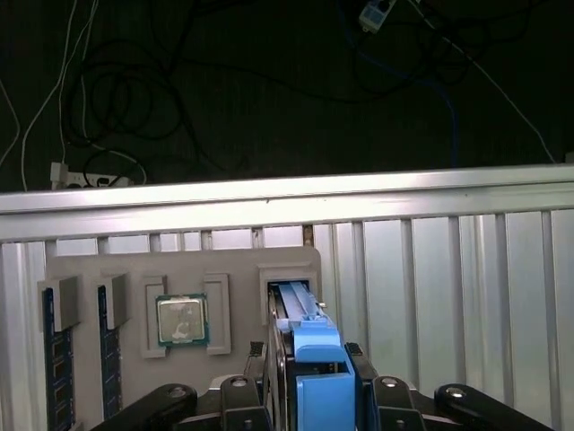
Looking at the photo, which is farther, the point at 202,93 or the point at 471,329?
the point at 202,93

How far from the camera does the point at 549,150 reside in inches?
45.85

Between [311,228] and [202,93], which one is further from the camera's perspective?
[202,93]

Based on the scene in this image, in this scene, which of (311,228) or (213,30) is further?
(213,30)

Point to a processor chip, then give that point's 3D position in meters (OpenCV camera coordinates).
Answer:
(181,320), at (-0.076, 0.072, 0.255)

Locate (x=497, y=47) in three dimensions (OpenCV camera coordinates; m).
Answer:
(0.685, -0.564, 1.142)

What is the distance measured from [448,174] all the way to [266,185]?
0.483ft

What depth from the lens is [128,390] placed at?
26.4 cm

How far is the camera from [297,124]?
110.8 cm

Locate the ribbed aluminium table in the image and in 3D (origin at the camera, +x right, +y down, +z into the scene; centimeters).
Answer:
(448, 270), at (13.2, 4.1, 28.8)

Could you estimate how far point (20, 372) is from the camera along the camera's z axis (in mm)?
270

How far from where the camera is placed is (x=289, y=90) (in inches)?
43.53

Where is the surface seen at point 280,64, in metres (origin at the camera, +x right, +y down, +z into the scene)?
(-0.021, -0.487, 1.102)

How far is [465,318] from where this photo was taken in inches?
11.36

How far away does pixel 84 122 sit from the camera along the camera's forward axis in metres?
1.086

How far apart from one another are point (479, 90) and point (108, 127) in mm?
1185

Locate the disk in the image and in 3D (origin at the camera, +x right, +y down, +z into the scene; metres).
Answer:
(316,355), at (0.010, 0.048, 0.125)

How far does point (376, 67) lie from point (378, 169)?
1.058 feet

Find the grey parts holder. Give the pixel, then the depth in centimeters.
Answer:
(126, 270), 26.4 centimeters

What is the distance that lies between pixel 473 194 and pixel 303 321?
20.7 centimetres

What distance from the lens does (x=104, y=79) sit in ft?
3.559
